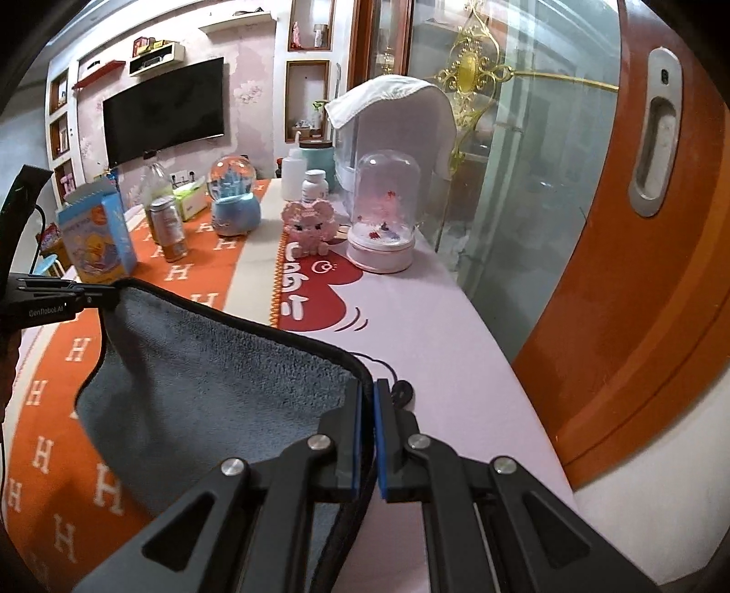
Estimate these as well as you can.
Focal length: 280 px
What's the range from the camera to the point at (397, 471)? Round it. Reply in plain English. From the lens, the point at (397, 471) is about 7cm away.
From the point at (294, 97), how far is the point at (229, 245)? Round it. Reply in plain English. A straight line from the point at (294, 97) to the point at (229, 245) would be 172cm long.
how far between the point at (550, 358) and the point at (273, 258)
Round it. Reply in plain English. distance from the point at (550, 358) to the point at (273, 258) is roughly 41cm
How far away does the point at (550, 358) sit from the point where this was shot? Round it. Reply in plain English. The distance between the lens and the point at (550, 358) is 26cm.
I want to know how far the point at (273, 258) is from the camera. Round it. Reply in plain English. The point at (273, 258) sits 42cm from the camera.
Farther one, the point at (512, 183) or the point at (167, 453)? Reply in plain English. Of the point at (512, 183) and the point at (167, 453), the camera is farther from the point at (512, 183).
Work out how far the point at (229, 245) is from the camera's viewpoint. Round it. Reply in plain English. Looking through the camera, the point at (229, 245) is about 44cm away.
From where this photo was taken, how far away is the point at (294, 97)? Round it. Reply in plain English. In this image, the depth of the point at (294, 97) is roughly 145cm.
